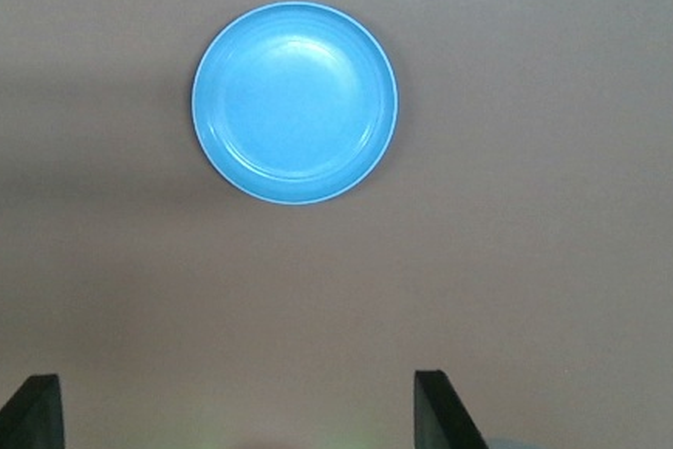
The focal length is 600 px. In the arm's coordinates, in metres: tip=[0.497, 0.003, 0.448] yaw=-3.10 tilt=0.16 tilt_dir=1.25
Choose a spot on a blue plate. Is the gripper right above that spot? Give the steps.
Blue plate: pixel (294, 85)
Spot straight below the gripper: (287, 106)
Error right in the image ~ 0.007 m
Error up in the image ~ 0.020 m
Image right, in the arm's axes = (cos(yaw), sin(yaw)) = (cos(-3.10), sin(-3.10)) = (-0.999, -0.042)
Image up, in the arm's axes = (-sin(yaw), cos(yaw)) = (0.042, -0.999)
Move = error right * image right + error up * image up = 0.007 * (-0.999, -0.042) + 0.020 * (0.042, -0.999) = (-0.006, -0.020) m
New position = tip + move = (0.497, 0.003) + (-0.006, -0.020) = (0.491, -0.017) m
Distance to move = sqrt((-0.006)**2 + (-0.020)**2) = 0.021 m
Lined up (within 0.02 m)? 0.021 >= 0.02, so no
